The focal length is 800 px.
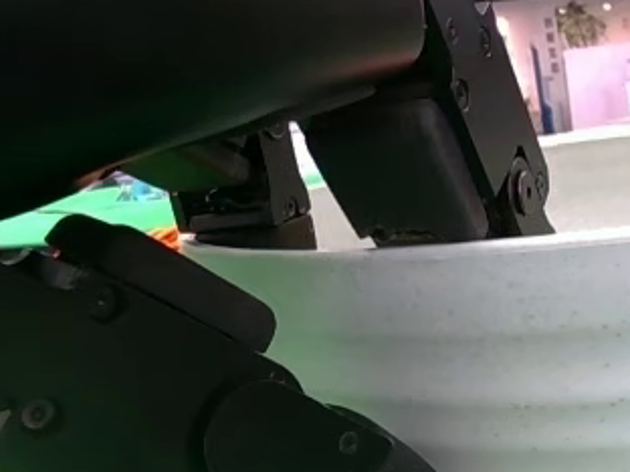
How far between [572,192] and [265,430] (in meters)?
0.192

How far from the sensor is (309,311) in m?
0.123

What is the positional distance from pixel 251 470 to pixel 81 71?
1.96 inches

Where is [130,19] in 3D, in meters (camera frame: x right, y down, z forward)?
(-0.015, -0.017, 0.068)

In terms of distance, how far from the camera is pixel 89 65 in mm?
67

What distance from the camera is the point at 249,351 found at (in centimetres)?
9.7

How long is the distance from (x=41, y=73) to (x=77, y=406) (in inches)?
1.42

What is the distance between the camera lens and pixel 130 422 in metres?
0.088

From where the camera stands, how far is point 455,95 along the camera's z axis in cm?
11.2

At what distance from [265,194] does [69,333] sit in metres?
0.070

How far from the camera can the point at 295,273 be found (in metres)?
0.121

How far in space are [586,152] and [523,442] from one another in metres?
0.166

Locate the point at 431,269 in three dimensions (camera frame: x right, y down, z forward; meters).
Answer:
(0.016, 0.005, 0.108)

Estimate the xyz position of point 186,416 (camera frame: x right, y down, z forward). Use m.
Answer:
(-0.014, 0.020, 0.091)

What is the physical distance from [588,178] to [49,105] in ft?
0.724

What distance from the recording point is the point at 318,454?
3.87 inches

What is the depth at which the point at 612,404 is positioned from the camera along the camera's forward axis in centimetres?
10.4

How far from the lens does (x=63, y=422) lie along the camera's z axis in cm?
8.4
